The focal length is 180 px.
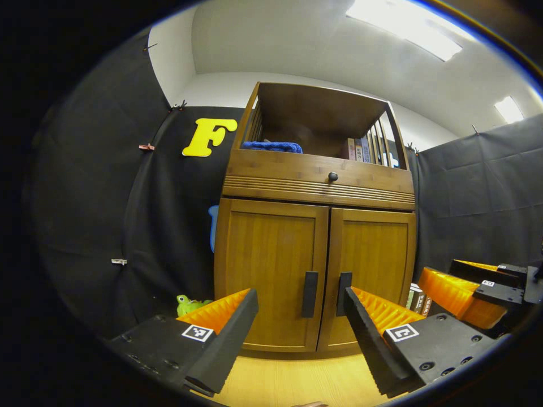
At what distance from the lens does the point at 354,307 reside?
103 mm

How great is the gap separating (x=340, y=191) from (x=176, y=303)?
1033mm

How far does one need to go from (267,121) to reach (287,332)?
106.2 cm

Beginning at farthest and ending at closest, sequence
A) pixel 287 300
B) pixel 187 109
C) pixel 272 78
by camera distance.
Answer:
pixel 272 78
pixel 187 109
pixel 287 300

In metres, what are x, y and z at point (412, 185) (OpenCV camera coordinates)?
(0.445, -0.069, 0.447)

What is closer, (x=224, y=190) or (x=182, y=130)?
(x=224, y=190)

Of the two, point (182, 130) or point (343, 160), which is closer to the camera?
point (343, 160)

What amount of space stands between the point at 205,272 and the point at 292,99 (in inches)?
41.80

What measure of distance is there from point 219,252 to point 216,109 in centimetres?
117.6

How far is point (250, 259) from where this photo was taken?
0.43 metres

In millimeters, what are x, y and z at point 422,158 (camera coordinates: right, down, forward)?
(1211, -437, 1051)

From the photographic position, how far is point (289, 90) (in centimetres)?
67.4

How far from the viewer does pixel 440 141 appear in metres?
1.63

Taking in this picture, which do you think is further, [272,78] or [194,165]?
[272,78]

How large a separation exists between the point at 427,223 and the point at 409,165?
1.703 ft

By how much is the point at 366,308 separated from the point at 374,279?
39.9 centimetres

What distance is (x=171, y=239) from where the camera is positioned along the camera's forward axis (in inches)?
33.09

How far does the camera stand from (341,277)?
37.7 centimetres

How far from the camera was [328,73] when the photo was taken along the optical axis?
1.70 meters

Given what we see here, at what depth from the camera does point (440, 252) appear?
2.482ft

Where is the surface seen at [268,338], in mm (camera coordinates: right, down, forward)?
(-29, 441, 387)

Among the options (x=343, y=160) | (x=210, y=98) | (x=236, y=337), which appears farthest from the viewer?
(x=210, y=98)

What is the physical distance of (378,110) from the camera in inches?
25.86
